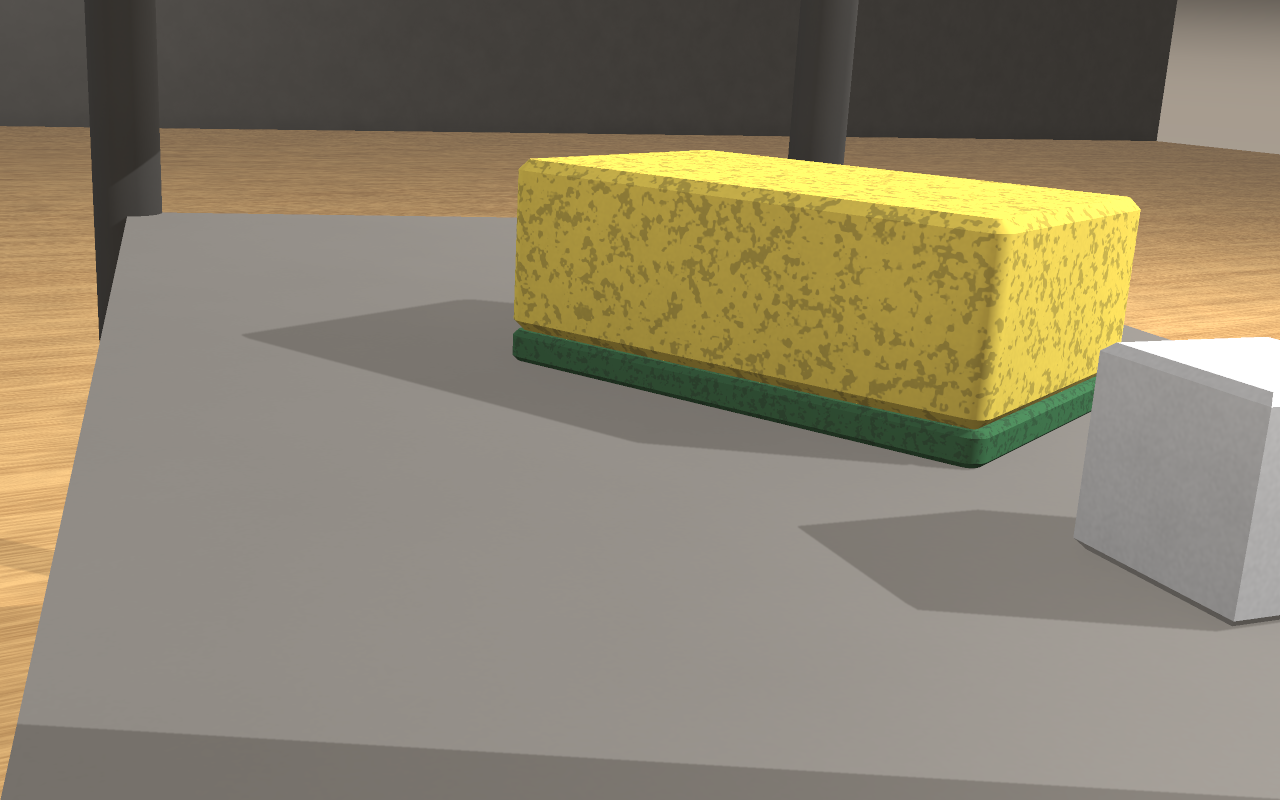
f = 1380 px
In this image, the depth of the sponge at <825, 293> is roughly 8.8 in.
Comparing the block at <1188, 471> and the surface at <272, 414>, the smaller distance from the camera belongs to the block at <1188, 471>.
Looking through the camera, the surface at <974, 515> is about 7.6 in away.
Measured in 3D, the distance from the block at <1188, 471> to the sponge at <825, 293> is 2.9 in.
